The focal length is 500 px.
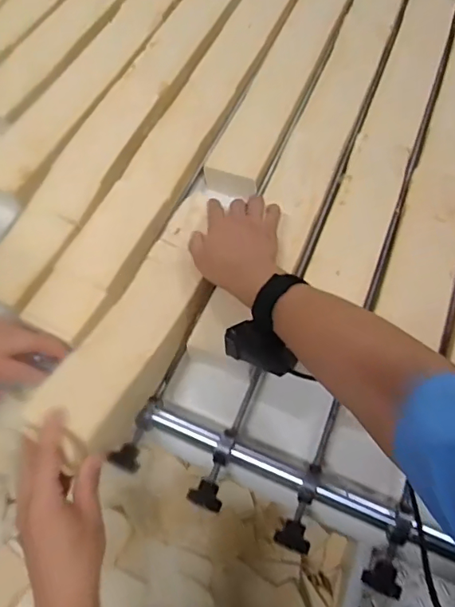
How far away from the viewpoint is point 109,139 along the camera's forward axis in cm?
70.7

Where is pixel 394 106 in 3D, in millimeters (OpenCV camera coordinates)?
(239, -283, 699)

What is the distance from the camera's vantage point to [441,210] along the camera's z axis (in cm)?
60.1

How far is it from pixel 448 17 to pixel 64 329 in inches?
30.00

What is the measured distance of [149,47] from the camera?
2.553 feet

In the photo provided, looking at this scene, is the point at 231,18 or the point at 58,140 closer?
the point at 58,140

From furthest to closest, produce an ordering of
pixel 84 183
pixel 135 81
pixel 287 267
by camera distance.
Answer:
pixel 135 81 → pixel 84 183 → pixel 287 267

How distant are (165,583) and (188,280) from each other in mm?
373

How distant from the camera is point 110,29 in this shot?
2.665 feet

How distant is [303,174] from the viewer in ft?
2.118

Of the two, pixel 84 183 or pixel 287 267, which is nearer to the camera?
pixel 287 267

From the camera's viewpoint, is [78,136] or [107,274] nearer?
[107,274]

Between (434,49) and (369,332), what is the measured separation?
574 millimetres

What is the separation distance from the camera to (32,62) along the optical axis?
792 mm

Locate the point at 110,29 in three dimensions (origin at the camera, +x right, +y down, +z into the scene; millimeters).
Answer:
(-190, -447, 812)

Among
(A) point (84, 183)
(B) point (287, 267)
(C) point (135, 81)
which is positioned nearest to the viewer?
(B) point (287, 267)

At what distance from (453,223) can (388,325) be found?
0.837ft

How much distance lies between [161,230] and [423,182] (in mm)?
346

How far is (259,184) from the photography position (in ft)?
2.179

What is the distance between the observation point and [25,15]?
844 mm

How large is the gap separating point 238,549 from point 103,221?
18.27 inches

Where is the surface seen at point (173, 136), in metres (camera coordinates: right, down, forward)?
(-0.075, -0.235, 0.704)

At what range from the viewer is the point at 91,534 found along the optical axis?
1.344 feet
